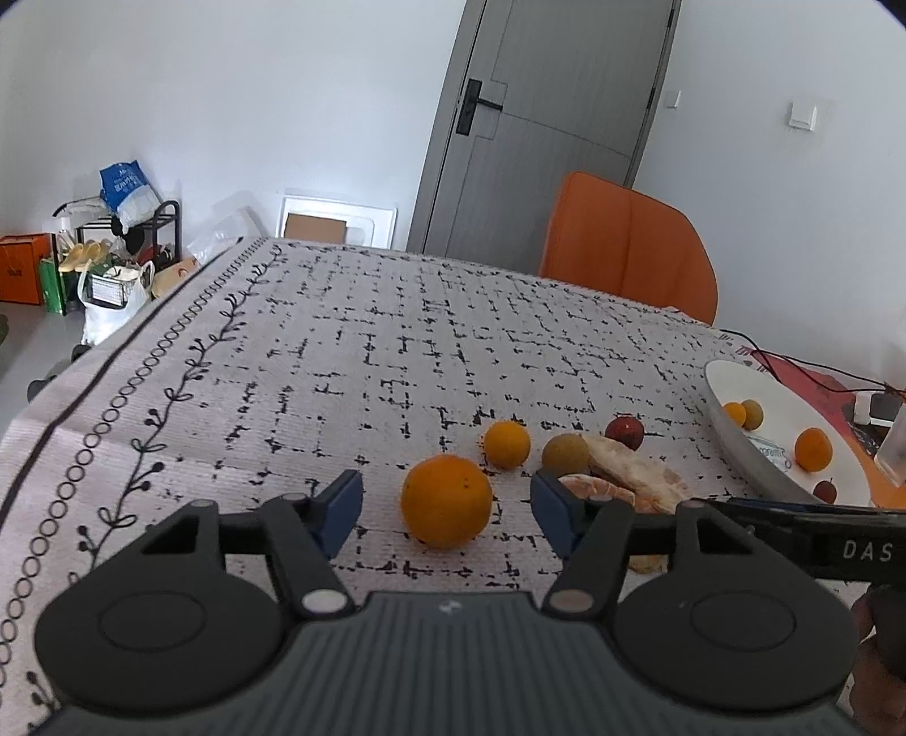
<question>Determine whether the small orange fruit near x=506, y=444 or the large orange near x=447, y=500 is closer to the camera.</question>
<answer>the large orange</answer>
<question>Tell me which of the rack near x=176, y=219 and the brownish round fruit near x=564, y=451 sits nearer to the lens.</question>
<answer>the brownish round fruit</answer>
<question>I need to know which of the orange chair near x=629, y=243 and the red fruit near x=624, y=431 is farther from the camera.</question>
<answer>the orange chair</answer>
